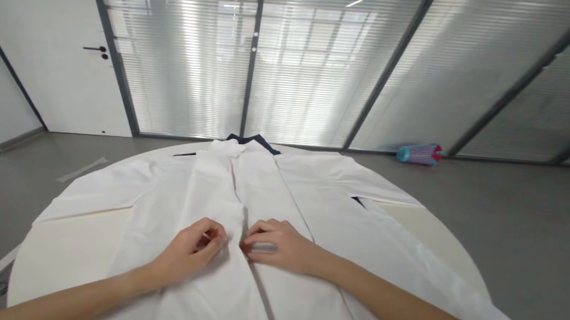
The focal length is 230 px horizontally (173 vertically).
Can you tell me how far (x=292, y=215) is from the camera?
0.46 meters

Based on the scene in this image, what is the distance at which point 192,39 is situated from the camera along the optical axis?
329.8 centimetres

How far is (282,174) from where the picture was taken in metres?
0.60

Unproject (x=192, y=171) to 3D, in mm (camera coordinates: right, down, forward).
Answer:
(-228, 36, 530)

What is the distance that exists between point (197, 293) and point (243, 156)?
43.5 cm

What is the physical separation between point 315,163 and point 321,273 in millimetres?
409

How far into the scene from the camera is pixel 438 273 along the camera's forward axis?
41.0cm

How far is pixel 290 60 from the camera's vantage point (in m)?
6.72

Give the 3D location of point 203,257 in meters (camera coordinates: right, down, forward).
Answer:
(-0.108, 0.174, 0.279)

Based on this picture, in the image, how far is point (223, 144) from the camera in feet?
2.15

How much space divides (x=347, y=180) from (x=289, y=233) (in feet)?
1.13

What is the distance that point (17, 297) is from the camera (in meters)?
0.21

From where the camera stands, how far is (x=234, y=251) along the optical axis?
310mm

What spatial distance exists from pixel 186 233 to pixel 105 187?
312 mm

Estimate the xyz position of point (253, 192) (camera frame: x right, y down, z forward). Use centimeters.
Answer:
(-7.1, 9.6, 50.1)

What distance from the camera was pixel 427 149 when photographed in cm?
262.8
